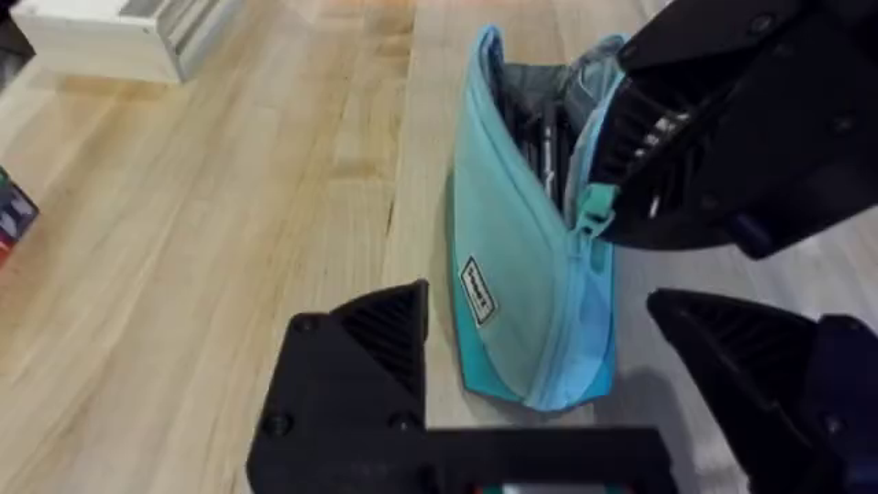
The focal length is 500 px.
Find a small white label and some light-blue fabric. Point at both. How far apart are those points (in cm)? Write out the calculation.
Small white label: pixel (483, 303), depth ≈ 24.6 cm
Light-blue fabric: pixel (543, 338), depth ≈ 20.9 cm
Gap in the image plane ≈ 2.4 cm
Depth gap = 24.6 − 20.9 = 3.7 cm
Distance = √(gap in the image plane² + depth gap²) = √(2.4² + 3.7²) = 4.4 cm
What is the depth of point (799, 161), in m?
0.125
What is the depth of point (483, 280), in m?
0.245
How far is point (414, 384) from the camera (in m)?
0.124
